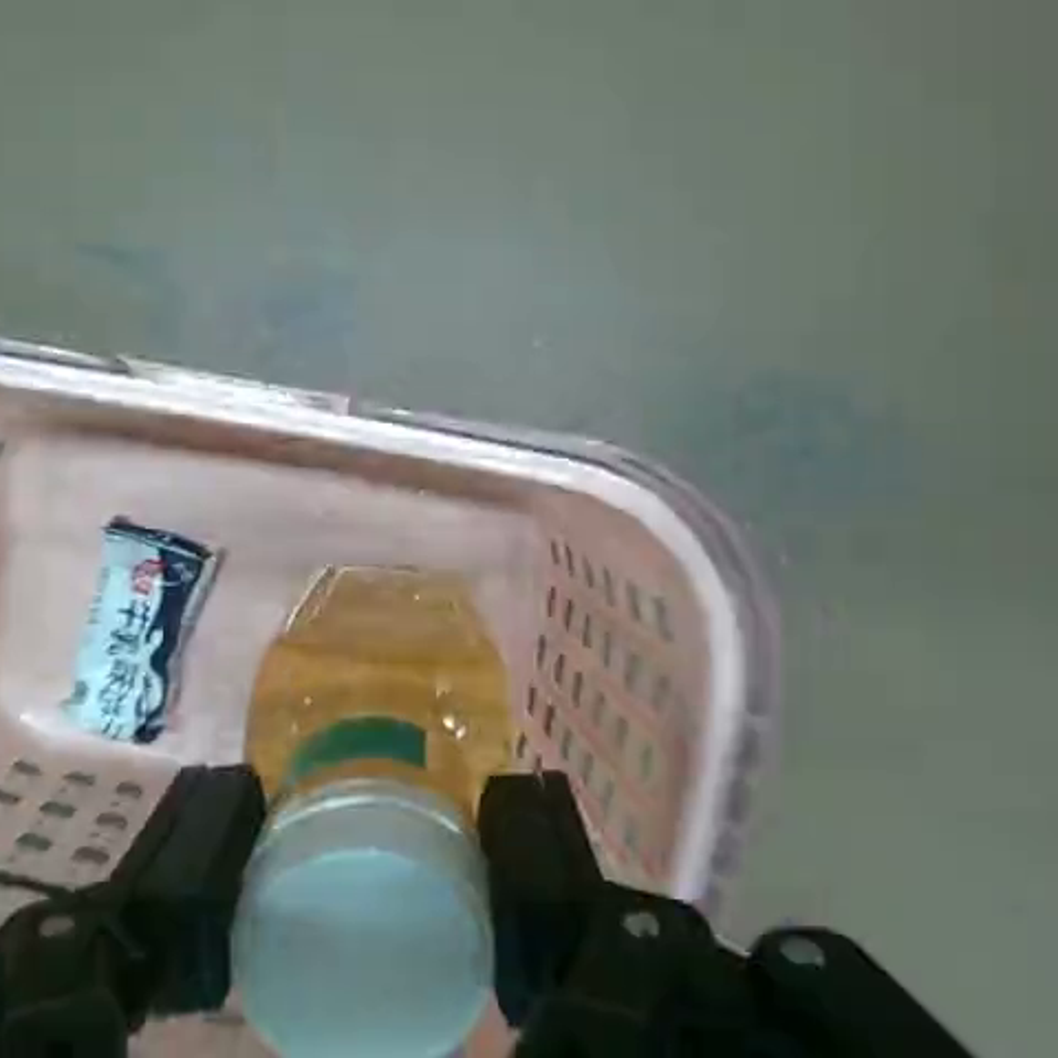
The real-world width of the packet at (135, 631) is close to 4.2 cm.
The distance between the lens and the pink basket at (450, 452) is 21.0 cm.
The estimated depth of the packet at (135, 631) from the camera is 35.7 cm.
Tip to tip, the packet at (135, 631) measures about 9.1 cm.
